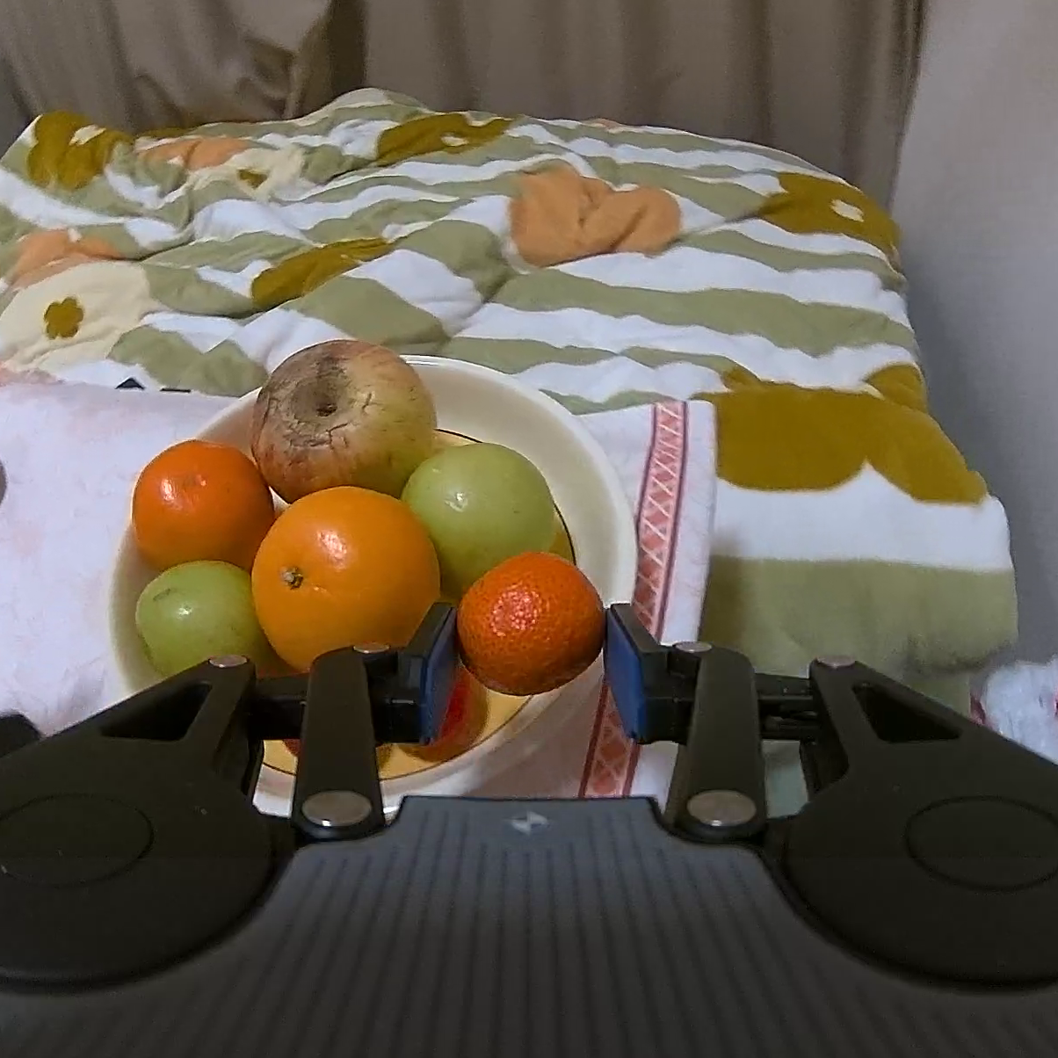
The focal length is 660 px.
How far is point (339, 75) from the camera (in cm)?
119.1
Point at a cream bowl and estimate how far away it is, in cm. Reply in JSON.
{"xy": [597, 460], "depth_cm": 24.4}
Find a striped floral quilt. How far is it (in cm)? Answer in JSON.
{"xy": [518, 231], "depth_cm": 74.0}
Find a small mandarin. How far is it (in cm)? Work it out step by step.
Location: (532, 622)
Edges: (464, 663), (594, 588)
Apparent size = √((594 − 464)² + (663 − 588)²) = 150 px
Real size ≈ 3.1 cm
Distance from the camera = focal length × real size / apparent size = 660 × 3.1 / 150 = 13.6 cm
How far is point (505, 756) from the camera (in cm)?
16.9
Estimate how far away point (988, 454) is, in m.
0.677
